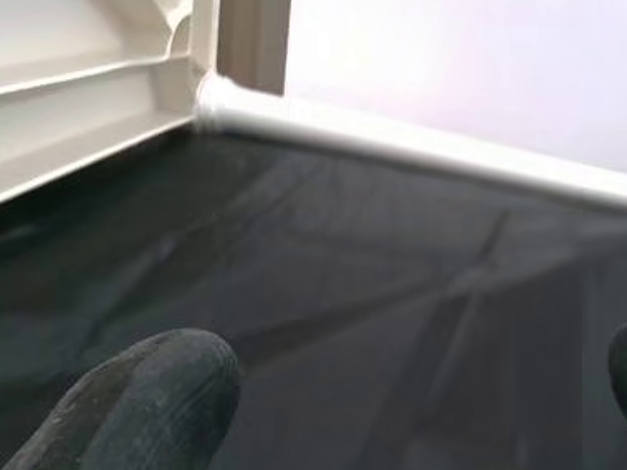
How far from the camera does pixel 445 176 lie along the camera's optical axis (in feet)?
1.905

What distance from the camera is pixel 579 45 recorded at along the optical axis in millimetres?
634

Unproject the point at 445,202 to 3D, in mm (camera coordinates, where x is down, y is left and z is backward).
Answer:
(-25, -102, -511)

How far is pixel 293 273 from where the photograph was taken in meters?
0.367

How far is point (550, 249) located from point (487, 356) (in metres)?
0.165

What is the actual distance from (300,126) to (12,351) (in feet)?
1.195

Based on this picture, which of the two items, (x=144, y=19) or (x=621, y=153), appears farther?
(x=621, y=153)

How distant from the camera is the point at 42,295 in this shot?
1.023 feet

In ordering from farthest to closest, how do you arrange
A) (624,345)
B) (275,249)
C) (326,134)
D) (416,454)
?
(326,134) → (275,249) → (416,454) → (624,345)

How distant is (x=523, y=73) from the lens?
0.648m

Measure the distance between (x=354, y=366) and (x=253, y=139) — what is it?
1.083 feet

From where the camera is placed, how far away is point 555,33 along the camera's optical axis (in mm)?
635

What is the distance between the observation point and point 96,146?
43.2 centimetres

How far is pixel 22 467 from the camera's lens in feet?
0.215

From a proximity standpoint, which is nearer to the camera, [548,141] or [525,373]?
[525,373]

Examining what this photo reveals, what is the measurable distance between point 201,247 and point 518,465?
21.5cm

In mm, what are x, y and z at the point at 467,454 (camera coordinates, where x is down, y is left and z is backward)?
(82, -57, -241)

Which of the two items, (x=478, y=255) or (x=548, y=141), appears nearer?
(x=478, y=255)

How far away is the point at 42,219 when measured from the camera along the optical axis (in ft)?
1.260

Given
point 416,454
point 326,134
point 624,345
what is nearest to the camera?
point 624,345

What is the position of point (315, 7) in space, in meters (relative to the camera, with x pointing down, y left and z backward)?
(-0.218, -0.003, -0.665)

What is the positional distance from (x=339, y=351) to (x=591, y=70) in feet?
1.558

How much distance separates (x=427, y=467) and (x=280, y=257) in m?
0.176
